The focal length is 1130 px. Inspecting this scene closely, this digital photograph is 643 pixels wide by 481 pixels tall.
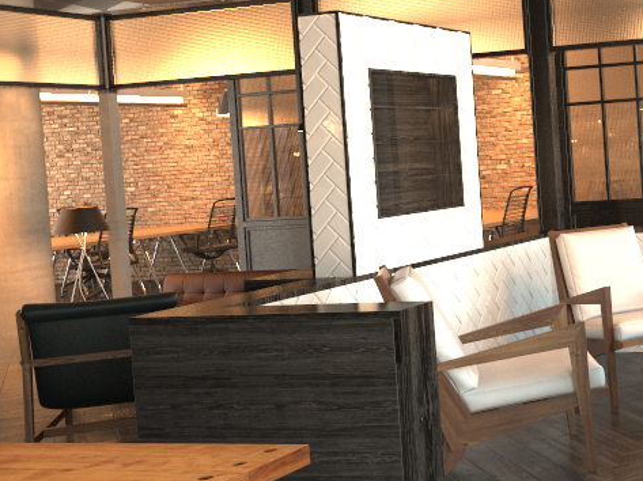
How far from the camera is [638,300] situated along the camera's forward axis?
6469 millimetres

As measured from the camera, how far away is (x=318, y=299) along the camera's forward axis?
5.58 meters

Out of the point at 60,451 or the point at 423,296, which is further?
the point at 423,296

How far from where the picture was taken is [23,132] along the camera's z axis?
10.1 meters

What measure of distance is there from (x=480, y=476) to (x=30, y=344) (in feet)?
8.15

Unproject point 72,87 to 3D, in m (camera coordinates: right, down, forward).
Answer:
(-1.85, -1.24, 10.27)

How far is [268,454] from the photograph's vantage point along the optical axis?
8.23ft

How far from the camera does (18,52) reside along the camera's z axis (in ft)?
32.6

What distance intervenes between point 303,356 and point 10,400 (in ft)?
14.4

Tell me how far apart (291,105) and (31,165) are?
2.09 meters

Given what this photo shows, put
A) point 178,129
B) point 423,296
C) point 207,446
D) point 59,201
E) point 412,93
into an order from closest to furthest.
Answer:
point 207,446 → point 423,296 → point 412,93 → point 178,129 → point 59,201

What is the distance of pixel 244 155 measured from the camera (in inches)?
443

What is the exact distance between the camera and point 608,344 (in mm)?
5902

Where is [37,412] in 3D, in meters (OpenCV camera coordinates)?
(-1.57, 1.01, 7.93)

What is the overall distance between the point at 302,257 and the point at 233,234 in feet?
14.7

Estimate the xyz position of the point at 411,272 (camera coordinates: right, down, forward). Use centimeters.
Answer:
(39, 14, 522)

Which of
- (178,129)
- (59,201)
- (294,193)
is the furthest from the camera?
(59,201)

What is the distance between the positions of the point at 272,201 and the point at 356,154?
5.33 metres

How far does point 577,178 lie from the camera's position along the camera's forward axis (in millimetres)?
9426

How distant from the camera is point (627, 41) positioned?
796 cm

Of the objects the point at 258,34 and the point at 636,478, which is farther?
the point at 258,34

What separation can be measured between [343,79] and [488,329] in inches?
55.3

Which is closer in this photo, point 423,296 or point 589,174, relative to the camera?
point 423,296
